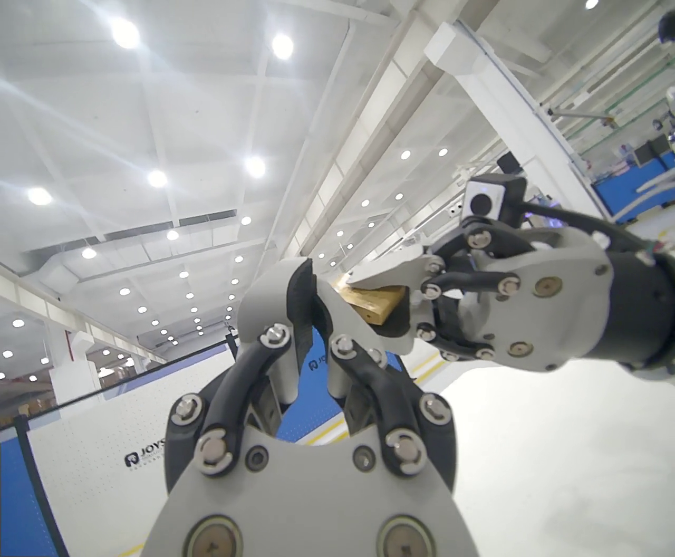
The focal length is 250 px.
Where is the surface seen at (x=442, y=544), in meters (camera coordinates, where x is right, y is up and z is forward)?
(0.026, -0.055, 0.049)

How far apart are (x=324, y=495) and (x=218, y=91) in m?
3.770

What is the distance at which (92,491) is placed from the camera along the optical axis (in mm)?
1411

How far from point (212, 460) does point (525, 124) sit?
274.6 cm

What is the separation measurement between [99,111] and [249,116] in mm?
1687

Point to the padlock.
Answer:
(378, 311)

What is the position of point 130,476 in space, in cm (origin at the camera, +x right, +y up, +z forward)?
(-121.6, -125.8, 150.8)

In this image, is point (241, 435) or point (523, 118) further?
point (523, 118)

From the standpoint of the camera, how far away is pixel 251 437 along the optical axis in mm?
71

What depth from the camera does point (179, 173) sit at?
3.612 meters

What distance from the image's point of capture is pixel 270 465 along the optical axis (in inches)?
2.48

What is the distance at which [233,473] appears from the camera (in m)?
0.061

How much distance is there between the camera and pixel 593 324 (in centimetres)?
12.1

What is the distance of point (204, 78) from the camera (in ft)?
8.625

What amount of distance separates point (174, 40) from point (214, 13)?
470mm

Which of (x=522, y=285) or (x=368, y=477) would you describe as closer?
(x=368, y=477)

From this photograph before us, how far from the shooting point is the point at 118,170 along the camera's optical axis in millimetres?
3141

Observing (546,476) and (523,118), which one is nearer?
(546,476)
